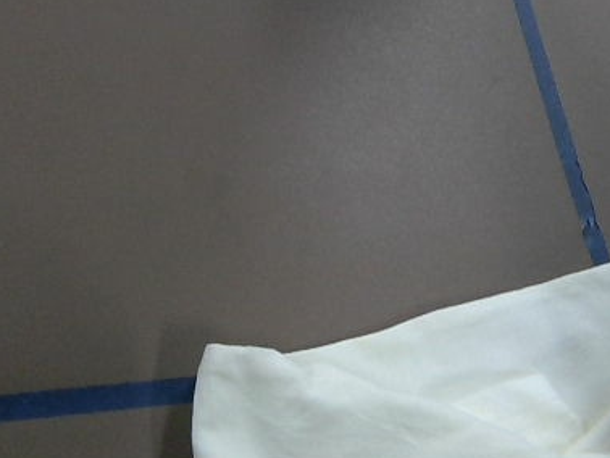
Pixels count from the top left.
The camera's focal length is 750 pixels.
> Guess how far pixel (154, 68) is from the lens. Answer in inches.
That's 13.6 in.
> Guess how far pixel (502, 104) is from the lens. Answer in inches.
That's 14.9 in.
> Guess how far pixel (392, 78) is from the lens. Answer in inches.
That's 14.6 in.
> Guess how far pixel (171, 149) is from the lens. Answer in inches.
That's 13.1 in.
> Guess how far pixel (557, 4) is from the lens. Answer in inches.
That's 16.1 in.
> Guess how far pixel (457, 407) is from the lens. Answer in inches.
That's 12.2 in.
